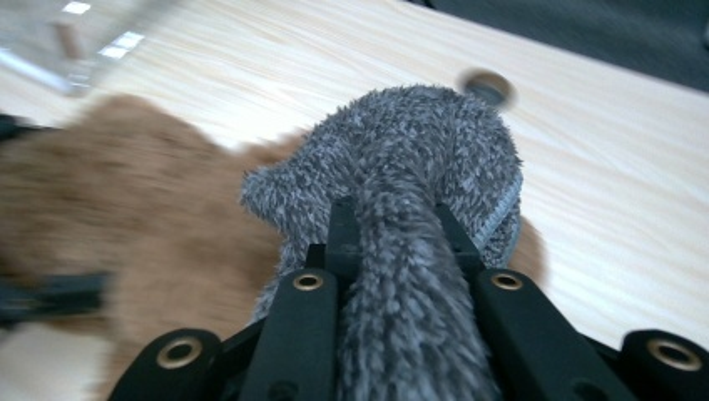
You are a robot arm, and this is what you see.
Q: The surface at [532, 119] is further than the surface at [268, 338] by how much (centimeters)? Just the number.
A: 26.4
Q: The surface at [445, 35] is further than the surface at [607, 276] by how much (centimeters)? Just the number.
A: 11.5
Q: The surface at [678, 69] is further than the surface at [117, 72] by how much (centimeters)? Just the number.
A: 86.2
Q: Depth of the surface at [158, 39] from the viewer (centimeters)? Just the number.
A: 37.3
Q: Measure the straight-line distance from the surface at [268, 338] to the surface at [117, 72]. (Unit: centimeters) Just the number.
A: 39.3
